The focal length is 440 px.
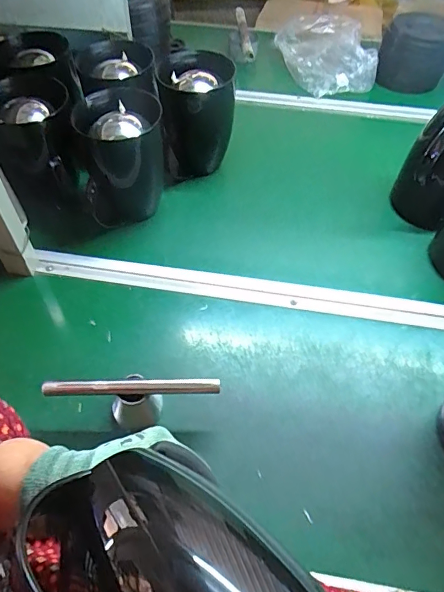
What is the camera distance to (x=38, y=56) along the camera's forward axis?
2.371 ft

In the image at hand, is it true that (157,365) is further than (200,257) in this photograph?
No

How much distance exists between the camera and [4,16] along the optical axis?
870 millimetres

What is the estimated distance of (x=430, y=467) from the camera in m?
0.528

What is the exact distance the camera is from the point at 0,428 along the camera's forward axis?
327 mm

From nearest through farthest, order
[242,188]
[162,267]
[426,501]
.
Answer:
[426,501] → [162,267] → [242,188]

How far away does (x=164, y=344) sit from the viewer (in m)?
0.610

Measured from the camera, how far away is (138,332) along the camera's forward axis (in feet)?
2.038

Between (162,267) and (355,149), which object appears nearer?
(162,267)

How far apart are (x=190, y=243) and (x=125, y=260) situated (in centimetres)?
10.6

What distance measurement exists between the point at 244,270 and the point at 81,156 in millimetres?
298

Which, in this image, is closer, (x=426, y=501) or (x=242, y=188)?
(x=426, y=501)

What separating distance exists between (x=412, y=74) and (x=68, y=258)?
2.920 ft

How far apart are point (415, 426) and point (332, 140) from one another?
2.094 feet

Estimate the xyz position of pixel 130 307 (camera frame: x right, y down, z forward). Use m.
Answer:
(-0.136, 0.017, 0.648)

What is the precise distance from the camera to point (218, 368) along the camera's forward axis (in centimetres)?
58.9

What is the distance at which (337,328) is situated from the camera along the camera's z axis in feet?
2.088

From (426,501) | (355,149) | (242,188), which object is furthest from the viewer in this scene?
(355,149)

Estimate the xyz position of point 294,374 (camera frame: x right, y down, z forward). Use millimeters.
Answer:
(97, 105, 590)

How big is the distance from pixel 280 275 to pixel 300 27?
80.2cm

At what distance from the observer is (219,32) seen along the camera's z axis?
1164 mm

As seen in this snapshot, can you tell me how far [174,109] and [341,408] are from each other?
506 mm

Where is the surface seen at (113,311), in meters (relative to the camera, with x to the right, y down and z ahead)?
(-0.159, 0.023, 0.641)
